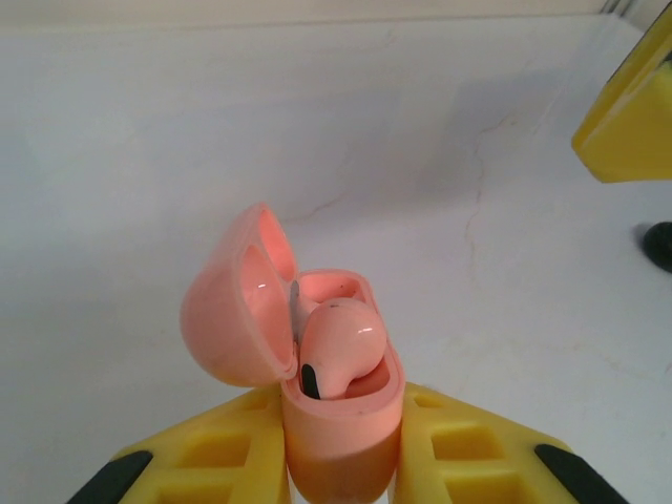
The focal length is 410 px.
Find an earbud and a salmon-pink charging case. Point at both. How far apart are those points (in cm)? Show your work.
Earbud: at (343, 341), depth ~ 7.2 cm
Salmon-pink charging case: at (341, 441), depth ~ 6.3 cm
Gap in the image plane ~ 1.4 cm
Depth gap = 7.2 - 6.3 = 0.9 cm
Straight-line distance = sqrt(gap in the image plane**2 + depth gap**2) = sqrt(1.4**2 + 0.9**2) = 1.7 cm
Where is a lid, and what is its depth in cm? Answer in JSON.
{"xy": [234, 317], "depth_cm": 6.2}
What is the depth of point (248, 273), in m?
0.08
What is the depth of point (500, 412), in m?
0.24
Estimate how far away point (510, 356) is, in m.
0.26
